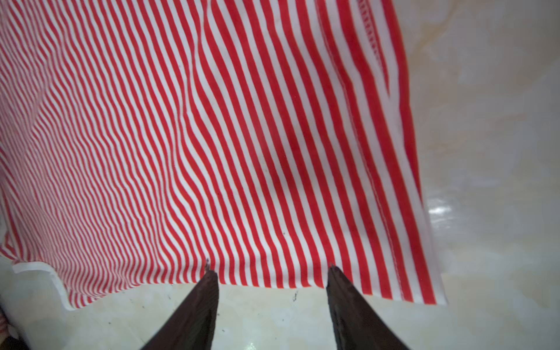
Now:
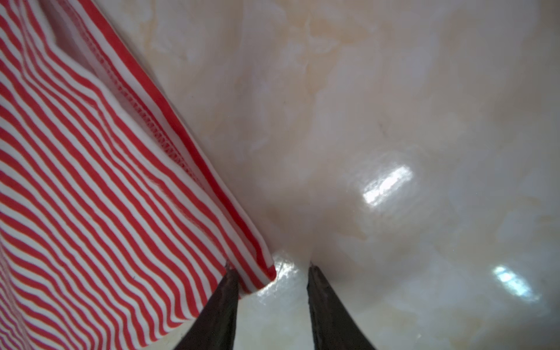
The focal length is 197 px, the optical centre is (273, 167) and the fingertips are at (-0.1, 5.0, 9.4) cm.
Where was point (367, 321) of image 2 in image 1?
out of view
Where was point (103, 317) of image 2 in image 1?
[232, 248]
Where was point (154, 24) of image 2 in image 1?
[440, 29]
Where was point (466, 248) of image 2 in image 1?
out of view
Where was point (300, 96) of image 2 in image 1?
out of view
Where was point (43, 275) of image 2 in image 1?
[195, 193]
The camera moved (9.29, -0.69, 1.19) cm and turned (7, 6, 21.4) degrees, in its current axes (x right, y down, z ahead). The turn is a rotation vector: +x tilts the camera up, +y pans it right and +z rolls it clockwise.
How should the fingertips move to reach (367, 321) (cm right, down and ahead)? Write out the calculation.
Match in image 1: out of view, so can't triangulate
Depth ≈ 9.6 cm
Right of the camera ≈ 4.7 cm
Down from the camera ≈ 7.1 cm
Offset = (right, down, depth) - fingertips = (4.7, 7.1, 9.6) - (-0.1, 5.0, 9.4) = (4.8, 2.1, 0.2) cm
Between the fingers? no
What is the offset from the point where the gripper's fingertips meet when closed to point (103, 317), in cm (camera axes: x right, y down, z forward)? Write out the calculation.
Match in image 1: (232, 248)
Lens distortion: small
With the camera's turn undone = (232, 248) rotated by (-7, -6, -21.4) degrees = (247, 294)
Disparity in x = 247 - 103 = 144 px
Pixels from centre = 247 - 273 = -26 px
Depth = (focal length · move right - pixels from centre · move ahead) / disparity = (197 · 9.29 - (-26) · 1.19) / 144 = (1830.13 - (-30.94)) / 144 = 1861.07 / 144 = 12.9 cm
Right of the camera ≈ -11.1 cm
Down from the camera ≈ 9.3 cm
Offset = (right, down, depth) - fingertips = (-11.1, 9.3, 12.9) - (-0.1, 5.0, 9.4) = (-11.0, 4.3, 3.5) cm
Between the fingers? no
